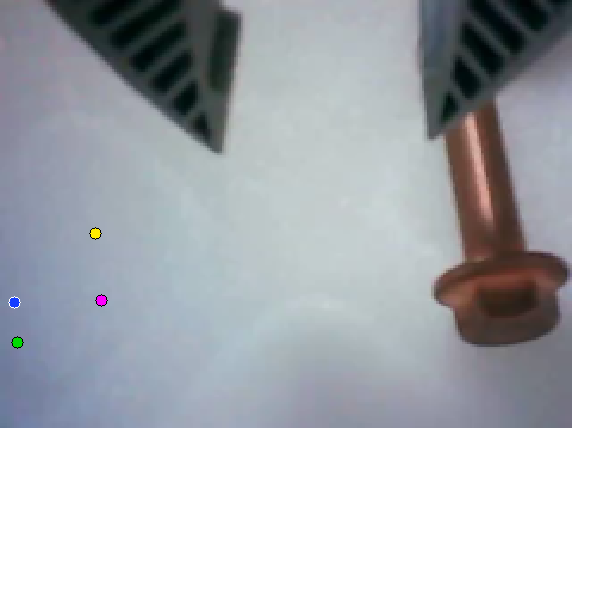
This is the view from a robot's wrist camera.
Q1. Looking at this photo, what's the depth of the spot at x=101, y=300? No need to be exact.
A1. 6 inches

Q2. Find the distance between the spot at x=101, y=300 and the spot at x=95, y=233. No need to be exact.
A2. 1 inch

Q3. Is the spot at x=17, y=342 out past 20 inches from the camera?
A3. nope

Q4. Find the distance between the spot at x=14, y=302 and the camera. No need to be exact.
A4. 6 inches

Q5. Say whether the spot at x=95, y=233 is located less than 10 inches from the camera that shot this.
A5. yep

